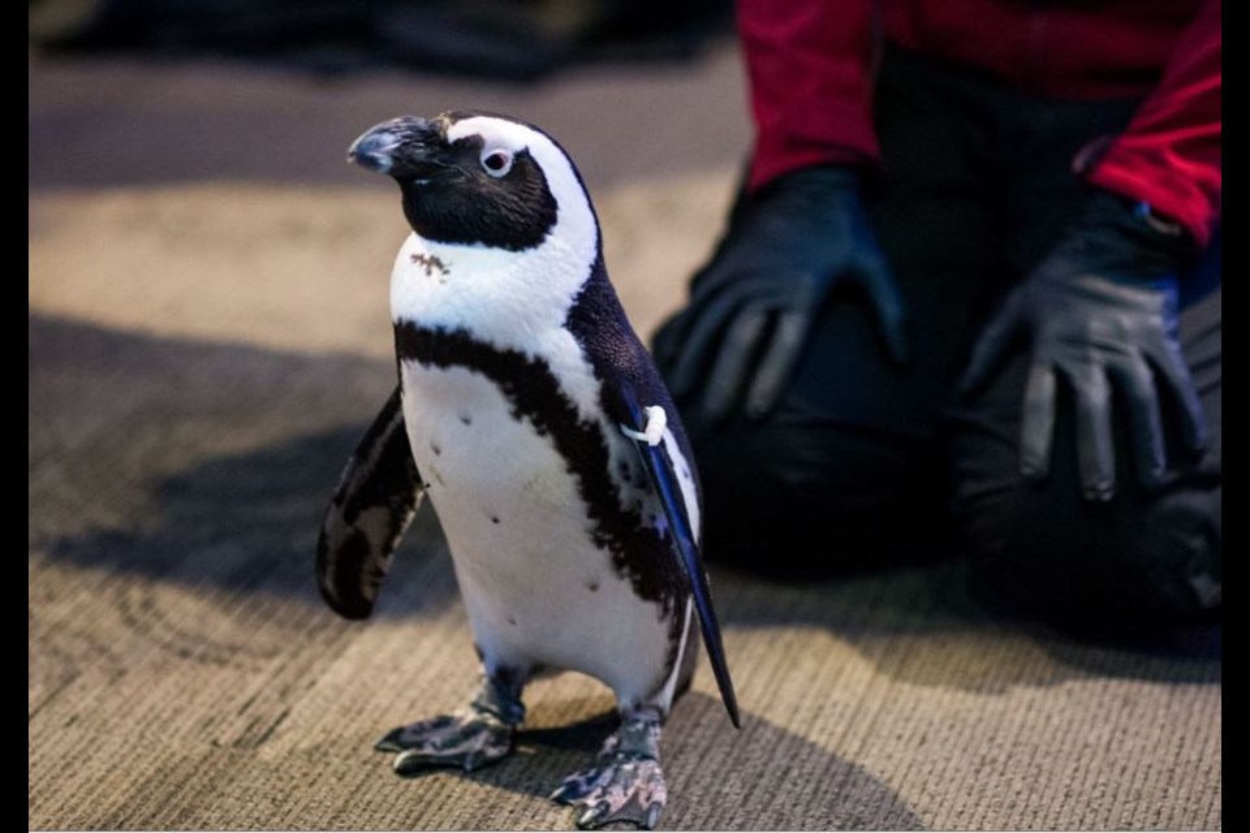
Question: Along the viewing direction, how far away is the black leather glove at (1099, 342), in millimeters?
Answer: 1903

